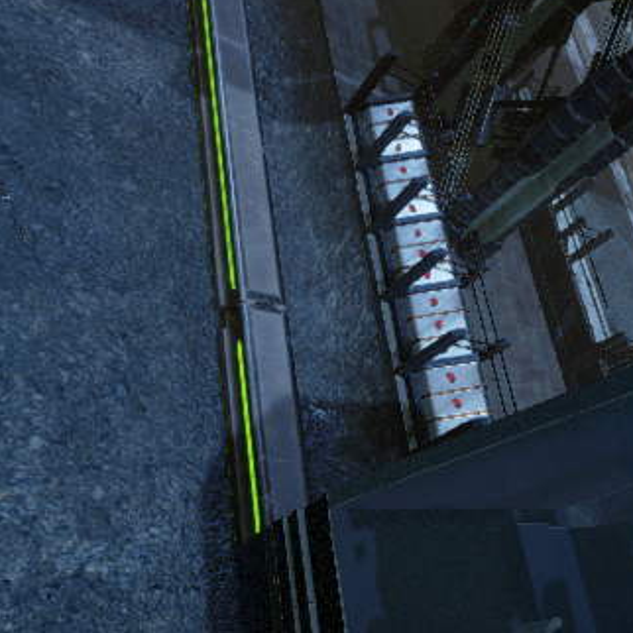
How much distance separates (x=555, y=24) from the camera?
10.3 m

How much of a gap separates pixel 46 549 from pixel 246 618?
89.6 inches

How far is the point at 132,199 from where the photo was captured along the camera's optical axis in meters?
9.25

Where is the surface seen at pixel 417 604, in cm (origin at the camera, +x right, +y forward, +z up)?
(91, 529, -259)

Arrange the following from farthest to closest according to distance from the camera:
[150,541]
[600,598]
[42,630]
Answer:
[150,541] → [42,630] → [600,598]

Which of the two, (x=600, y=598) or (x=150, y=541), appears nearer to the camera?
(x=600, y=598)

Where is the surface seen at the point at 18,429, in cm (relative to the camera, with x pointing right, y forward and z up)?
(-320, 681, -125)

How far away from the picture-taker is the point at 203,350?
8.57 metres

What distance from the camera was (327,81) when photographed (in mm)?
11625

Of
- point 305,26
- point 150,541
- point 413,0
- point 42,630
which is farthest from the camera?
point 413,0

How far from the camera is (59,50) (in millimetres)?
9917

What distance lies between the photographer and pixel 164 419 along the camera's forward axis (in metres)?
7.75

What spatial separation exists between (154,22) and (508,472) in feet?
32.9

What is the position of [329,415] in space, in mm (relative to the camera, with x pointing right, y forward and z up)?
(188, 8759, -1434)

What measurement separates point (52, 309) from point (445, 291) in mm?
5224

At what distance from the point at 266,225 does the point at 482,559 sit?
5541 mm

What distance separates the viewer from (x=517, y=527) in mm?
3771

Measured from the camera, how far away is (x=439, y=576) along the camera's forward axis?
5566mm

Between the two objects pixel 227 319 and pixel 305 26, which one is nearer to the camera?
pixel 227 319

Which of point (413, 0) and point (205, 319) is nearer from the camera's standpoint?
point (205, 319)

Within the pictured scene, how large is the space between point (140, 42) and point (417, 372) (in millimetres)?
6934

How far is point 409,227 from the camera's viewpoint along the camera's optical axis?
9793mm

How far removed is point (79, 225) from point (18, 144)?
1.27m
